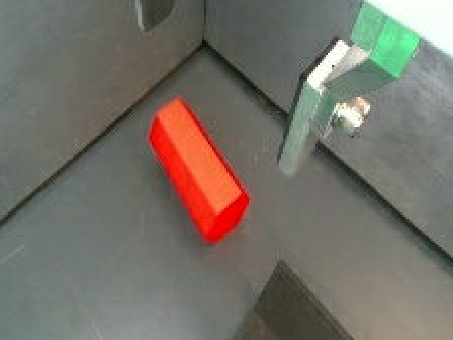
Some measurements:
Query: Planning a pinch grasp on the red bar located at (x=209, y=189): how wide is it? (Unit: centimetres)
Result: That'd be about 4.7 centimetres.
